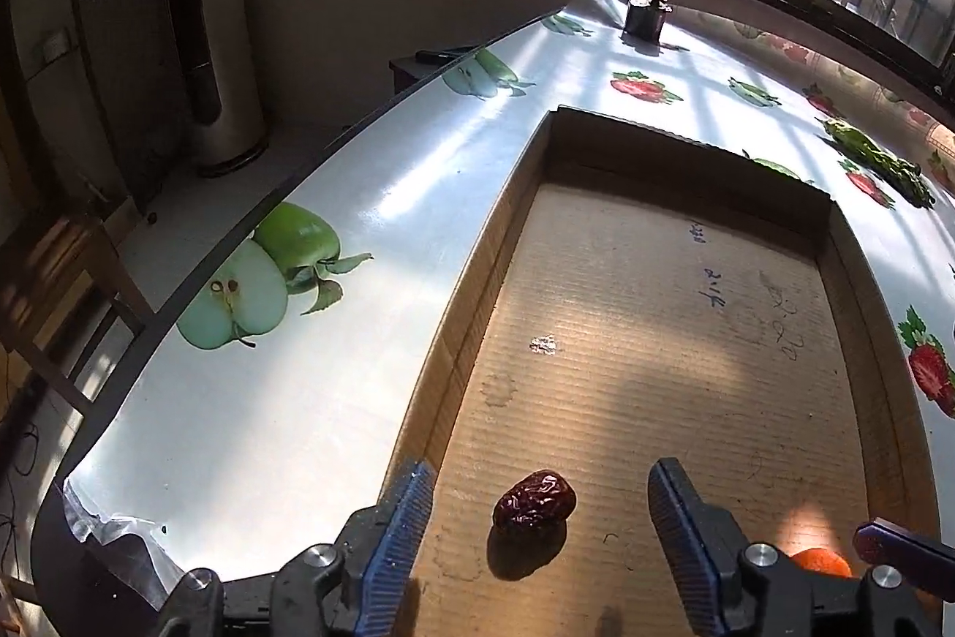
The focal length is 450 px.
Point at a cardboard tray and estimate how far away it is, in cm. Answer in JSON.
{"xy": [703, 292], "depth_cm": 21.9}
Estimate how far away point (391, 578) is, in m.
0.081
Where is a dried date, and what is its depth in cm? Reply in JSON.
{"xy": [541, 500], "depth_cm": 13.5}
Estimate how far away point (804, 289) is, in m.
0.238
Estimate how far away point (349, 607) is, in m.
0.065
